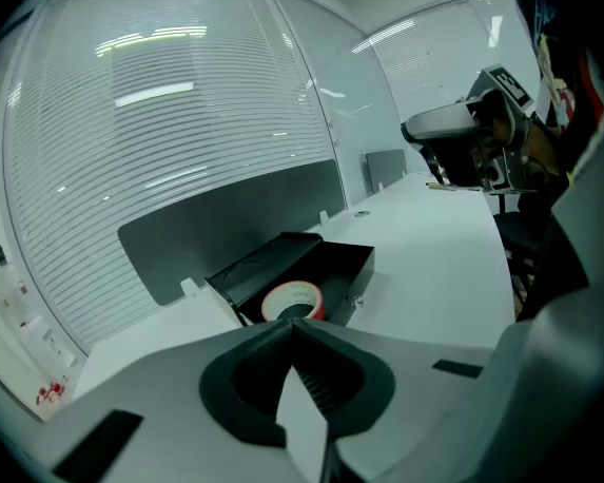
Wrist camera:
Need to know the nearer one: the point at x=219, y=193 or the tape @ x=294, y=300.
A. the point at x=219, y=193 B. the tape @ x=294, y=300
B. the tape @ x=294, y=300

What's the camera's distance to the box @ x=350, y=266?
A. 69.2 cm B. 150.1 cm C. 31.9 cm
C. 31.9 cm

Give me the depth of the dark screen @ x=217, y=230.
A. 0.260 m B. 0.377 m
B. 0.377 m

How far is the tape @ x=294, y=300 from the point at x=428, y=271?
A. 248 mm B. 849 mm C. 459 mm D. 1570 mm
A. 248 mm

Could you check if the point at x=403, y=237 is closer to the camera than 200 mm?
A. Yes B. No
B. No

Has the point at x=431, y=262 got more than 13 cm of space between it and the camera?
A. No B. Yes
B. Yes

